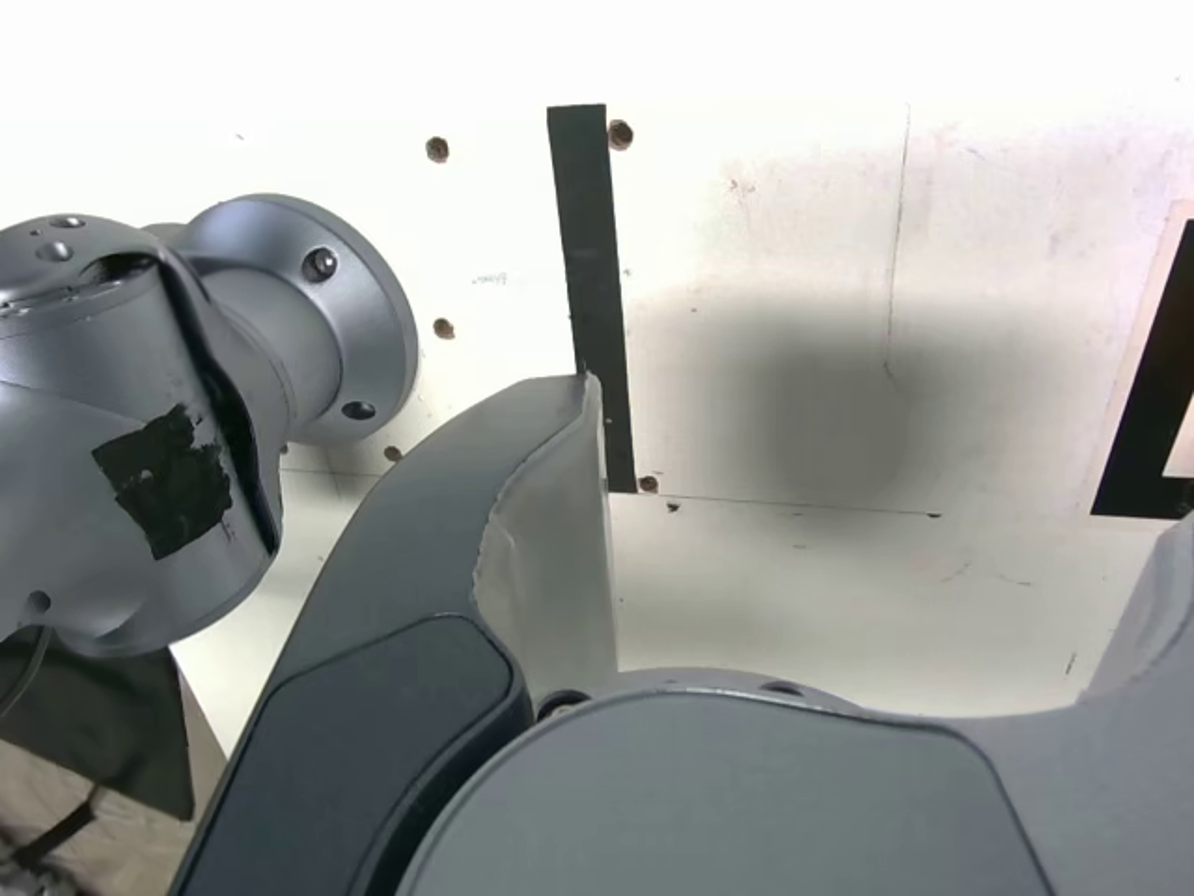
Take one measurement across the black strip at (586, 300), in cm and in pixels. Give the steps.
Real size ≈ 1.9 cm
Opposite edges: (569, 302), (619, 297)
Size in the image = √((619 - 569)² + (302 - 297)²) = 50 px
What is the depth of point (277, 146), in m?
0.26
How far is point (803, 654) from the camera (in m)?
0.33
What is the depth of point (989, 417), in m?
0.26
